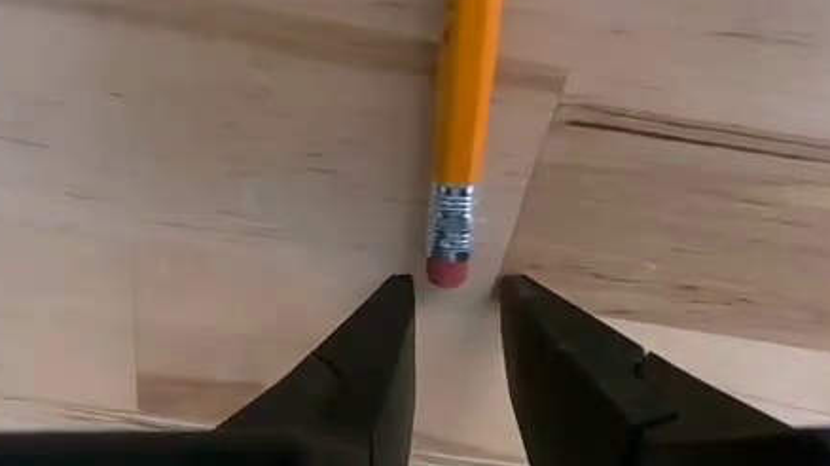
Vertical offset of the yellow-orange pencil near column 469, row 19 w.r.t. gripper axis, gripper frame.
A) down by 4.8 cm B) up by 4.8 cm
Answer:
B) up by 4.8 cm
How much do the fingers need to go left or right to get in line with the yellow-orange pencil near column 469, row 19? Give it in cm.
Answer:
Left by 0.3 cm.
